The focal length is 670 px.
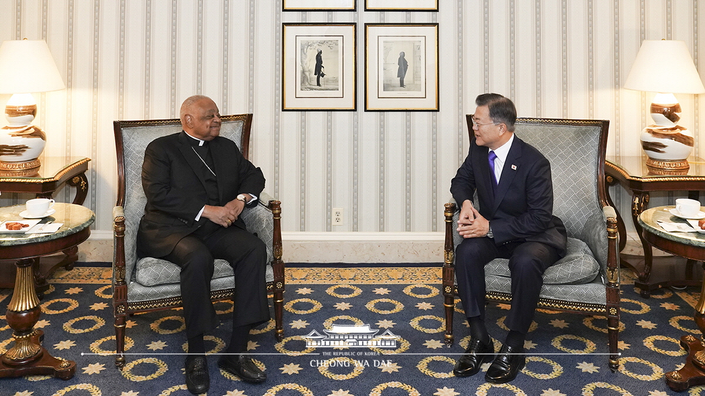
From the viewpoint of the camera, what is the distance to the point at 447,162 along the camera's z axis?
5.07 m

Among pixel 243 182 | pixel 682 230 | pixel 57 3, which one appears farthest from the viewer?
pixel 57 3

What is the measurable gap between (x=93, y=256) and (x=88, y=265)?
8 centimetres

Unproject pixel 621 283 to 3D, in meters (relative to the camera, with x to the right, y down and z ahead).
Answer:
(1.88, 0.60, 4.70)

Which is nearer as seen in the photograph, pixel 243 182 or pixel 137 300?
pixel 137 300

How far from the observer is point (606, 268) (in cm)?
339

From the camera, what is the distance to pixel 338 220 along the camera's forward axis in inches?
203

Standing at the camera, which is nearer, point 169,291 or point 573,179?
point 169,291

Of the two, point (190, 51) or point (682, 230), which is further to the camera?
point (190, 51)

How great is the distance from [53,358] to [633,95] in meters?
4.27

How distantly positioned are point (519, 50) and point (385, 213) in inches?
62.0

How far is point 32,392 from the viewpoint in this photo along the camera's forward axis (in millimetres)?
3088

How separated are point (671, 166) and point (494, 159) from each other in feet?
4.94

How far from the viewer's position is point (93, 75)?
16.3ft

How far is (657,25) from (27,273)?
4.50m

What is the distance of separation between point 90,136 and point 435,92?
8.54 feet

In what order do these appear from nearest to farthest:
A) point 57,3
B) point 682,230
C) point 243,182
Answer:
point 682,230 → point 243,182 → point 57,3

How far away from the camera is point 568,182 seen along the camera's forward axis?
3.99 meters

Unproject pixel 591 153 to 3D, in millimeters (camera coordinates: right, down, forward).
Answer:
(1420, -266, 3988)

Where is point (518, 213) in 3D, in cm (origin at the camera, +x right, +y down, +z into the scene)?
(90, 9, 363)

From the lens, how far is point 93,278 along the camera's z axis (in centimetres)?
478

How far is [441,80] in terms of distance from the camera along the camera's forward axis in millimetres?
4988

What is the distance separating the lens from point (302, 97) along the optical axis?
16.4 ft
